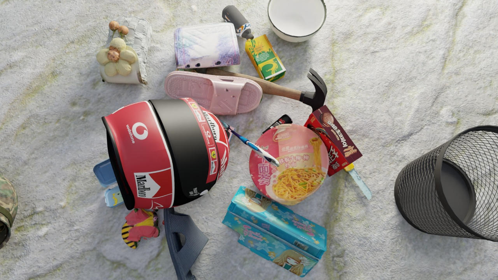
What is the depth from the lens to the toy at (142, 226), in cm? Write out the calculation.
Edge pixels: (135, 208), (135, 248)
Actual size across the line of sight ≈ 9.1 cm
Size in pixels = 248 − 208 = 40 px
Focal length ≈ 360 px
Distance from the camera = focal length × actual size / size in pixels = 360 × 9.1 / 40 = 81.9 cm
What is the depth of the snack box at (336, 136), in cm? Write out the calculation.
Edge pixels: (311, 113), (346, 166)
Actual size across the line of sight ≈ 14.5 cm
Size in pixels = √((346 − 311)² + (166 − 113)²) = 64 px
Distance from the camera = focal length × actual size / size in pixels = 360 × 14.5 / 64 = 81.6 cm
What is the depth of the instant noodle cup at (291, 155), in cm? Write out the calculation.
Edge pixels: (289, 124), (289, 205)
Actual size across the line of sight ≈ 18.7 cm
Size in pixels = 205 − 124 = 81 px
Distance from the camera = focal length × actual size / size in pixels = 360 × 18.7 / 81 = 83.1 cm
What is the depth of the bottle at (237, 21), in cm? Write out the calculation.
Edge pixels: (225, 6), (252, 39)
Actual size across the line of sight ≈ 11.1 cm
Size in pixels = √((252 − 225)² + (39 − 6)²) = 43 px
Distance from the camera = focal length × actual size / size in pixels = 360 × 11.1 / 43 = 92.9 cm
